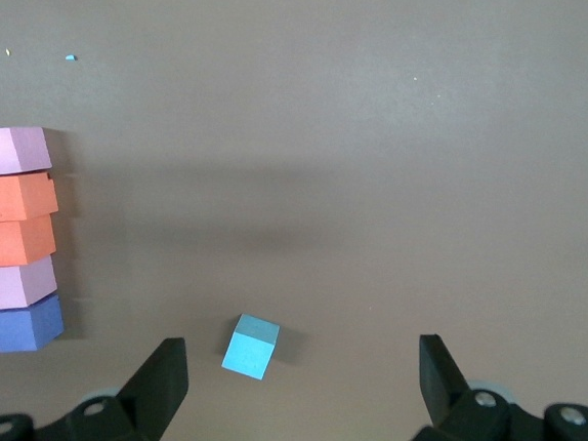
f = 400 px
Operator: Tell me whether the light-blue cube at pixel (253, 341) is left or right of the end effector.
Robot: left
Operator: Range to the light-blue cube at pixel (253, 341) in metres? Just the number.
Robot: 0.558
